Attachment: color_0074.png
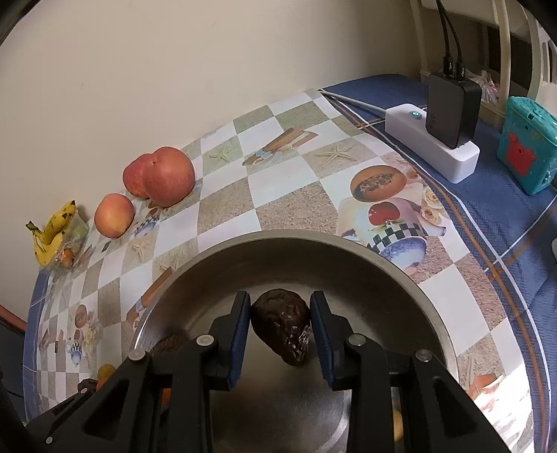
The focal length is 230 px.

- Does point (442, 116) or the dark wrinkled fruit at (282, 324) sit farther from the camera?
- point (442, 116)
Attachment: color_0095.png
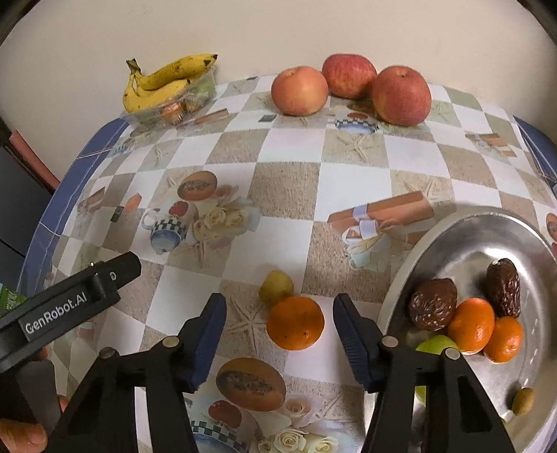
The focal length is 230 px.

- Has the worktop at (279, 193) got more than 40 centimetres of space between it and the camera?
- no
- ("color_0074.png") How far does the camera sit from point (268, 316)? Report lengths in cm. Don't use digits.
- eleven centimetres
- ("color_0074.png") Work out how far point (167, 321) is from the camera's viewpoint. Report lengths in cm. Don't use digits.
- sixteen centimetres
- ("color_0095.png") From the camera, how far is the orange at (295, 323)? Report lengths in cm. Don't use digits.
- twelve centimetres
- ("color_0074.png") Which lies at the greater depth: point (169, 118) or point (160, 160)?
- point (169, 118)
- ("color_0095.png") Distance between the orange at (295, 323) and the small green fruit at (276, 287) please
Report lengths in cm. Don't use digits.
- three centimetres
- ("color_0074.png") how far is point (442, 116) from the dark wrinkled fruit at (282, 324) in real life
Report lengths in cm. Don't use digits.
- twenty-one centimetres
